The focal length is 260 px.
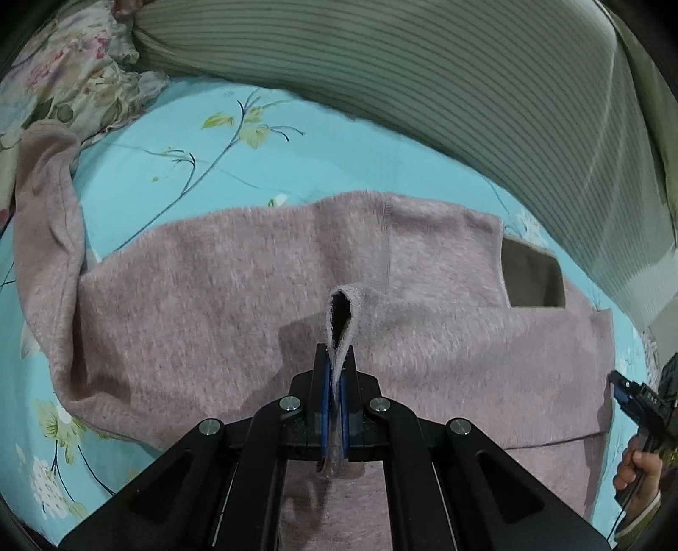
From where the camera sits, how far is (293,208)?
6.18 inches

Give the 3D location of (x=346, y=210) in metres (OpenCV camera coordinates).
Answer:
(0.008, -0.045, 0.154)

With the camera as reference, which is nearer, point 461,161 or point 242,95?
point 242,95

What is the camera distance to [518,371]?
0.154 m

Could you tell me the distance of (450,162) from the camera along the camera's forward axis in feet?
0.754

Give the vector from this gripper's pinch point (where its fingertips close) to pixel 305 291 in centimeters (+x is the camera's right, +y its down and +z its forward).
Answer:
(-1.5, -3.1, 1.0)

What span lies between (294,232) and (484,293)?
5.85 inches

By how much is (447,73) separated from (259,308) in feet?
0.850

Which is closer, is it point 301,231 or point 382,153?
point 301,231

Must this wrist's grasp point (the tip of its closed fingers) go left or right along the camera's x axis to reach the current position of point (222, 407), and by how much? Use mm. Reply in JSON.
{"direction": "left", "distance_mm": 56}

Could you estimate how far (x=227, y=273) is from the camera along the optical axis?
0.437 ft

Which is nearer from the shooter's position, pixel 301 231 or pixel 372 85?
pixel 301 231

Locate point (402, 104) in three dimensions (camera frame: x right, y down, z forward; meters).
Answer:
(0.068, -0.179, 0.208)

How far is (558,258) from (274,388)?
36.5cm

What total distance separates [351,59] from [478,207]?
0.619ft

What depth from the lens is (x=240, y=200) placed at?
162 millimetres

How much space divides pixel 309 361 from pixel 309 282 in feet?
0.139

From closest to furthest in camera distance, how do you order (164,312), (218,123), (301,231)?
(164,312) → (301,231) → (218,123)

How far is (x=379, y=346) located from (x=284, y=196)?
0.116 meters

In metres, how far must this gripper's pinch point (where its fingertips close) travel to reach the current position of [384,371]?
0.029

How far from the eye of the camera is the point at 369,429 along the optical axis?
2.81 inches

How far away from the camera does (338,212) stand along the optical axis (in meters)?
0.155

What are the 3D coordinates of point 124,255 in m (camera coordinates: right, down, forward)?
(-0.121, -0.017, 0.114)

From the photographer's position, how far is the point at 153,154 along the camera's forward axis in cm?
15.8

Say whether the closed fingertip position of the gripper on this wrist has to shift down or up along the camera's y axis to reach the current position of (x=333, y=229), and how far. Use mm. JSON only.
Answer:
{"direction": "up", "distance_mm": 67}

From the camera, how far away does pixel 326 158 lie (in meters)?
0.193

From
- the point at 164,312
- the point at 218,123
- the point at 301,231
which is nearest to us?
the point at 164,312
